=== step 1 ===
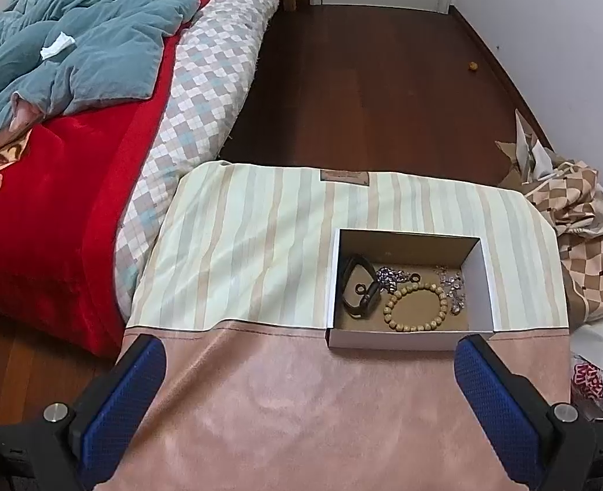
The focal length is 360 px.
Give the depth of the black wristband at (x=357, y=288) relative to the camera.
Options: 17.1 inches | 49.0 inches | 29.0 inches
17.1 inches
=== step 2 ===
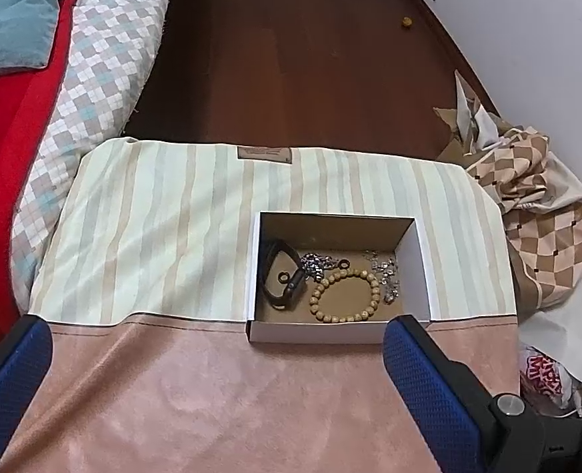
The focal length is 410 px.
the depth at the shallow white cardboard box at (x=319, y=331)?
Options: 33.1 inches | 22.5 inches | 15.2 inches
15.2 inches
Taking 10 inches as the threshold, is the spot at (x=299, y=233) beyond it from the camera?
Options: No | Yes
Yes
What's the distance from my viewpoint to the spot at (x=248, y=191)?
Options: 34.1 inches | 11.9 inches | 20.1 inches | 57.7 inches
20.1 inches
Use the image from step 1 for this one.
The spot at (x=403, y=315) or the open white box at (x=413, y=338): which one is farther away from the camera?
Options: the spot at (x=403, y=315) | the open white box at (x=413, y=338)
the spot at (x=403, y=315)
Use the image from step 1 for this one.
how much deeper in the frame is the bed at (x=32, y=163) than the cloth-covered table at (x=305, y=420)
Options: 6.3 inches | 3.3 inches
6.3 inches
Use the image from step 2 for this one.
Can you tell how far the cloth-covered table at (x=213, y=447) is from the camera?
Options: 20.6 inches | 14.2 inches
14.2 inches
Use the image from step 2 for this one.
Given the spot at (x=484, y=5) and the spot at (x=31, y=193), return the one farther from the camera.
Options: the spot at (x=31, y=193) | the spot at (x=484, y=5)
the spot at (x=484, y=5)
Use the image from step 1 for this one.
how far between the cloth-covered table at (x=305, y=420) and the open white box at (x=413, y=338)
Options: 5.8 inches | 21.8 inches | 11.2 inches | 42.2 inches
5.8 inches
